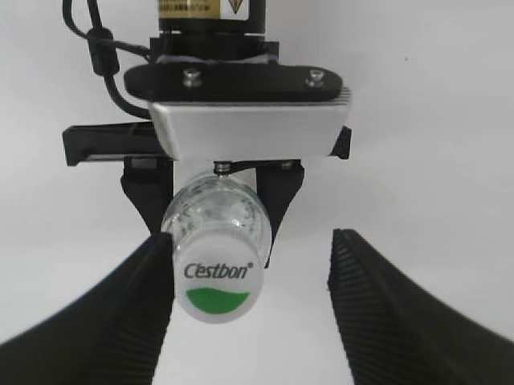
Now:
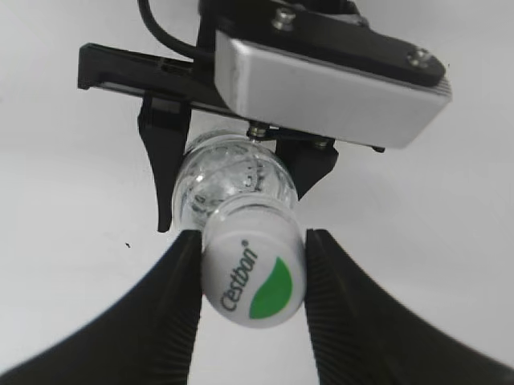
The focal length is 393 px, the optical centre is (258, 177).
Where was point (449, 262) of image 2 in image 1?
[457, 240]
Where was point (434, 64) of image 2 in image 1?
[329, 81]
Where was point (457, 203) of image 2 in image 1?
[448, 182]
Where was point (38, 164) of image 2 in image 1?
[58, 240]
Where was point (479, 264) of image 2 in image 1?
[488, 235]
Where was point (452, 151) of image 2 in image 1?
[428, 135]
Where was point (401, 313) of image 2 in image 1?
on the gripper
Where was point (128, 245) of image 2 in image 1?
hidden
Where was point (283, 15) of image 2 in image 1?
[189, 75]
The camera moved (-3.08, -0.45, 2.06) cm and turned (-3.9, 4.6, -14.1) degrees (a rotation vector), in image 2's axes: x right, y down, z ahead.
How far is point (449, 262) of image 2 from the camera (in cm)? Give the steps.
In image 1: (457, 240)
Lens distortion: small
Corrected for the turn = (457, 240) rotated by (3.9, -4.6, 14.1) degrees = (400, 252)
Disparity in x = 400 - 449 = -49 px
Pixels from centre = 400 - 258 = 142 px
Depth = (focal length * move right - pixels from centre * move ahead) / disparity = (393 * (-3.08) - 142 * 2.06) / (-49) = (-1210.44 - 292.52) / (-49) = -1502.96 / (-49) = 30.7 cm
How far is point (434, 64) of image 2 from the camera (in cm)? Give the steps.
In image 1: (329, 81)
Lens distortion: small
Corrected for the turn = (329, 81) rotated by (3.9, -4.6, 14.1) degrees = (323, 70)
Disparity in x = 323 - 434 = -111 px
Pixels from centre = 323 - 258 = 65 px
Depth = (focal length * move right - pixels from centre * move ahead) / disparity = (393 * (-3.08) - 65 * 2.06) / (-111) = (-1210.44 - 133.9) / (-111) = -1344.34 / (-111) = 12.1 cm
